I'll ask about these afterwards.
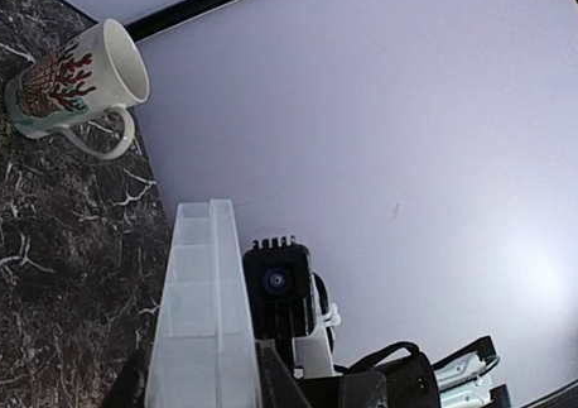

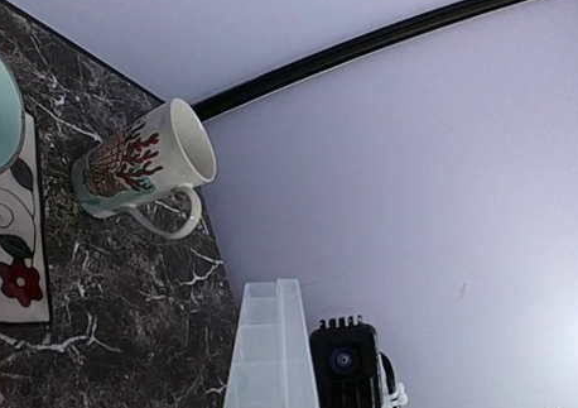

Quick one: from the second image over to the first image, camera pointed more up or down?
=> down
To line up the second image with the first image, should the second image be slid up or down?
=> up
